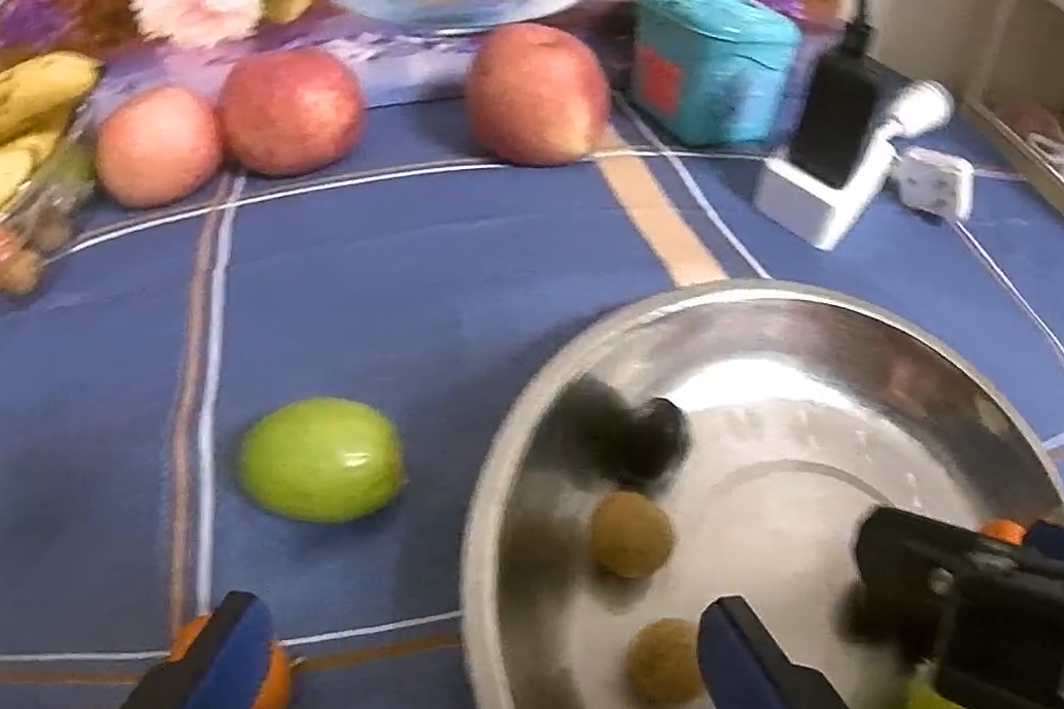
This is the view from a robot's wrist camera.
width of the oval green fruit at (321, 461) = 0.05 meters
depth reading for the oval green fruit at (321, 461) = 0.18 meters
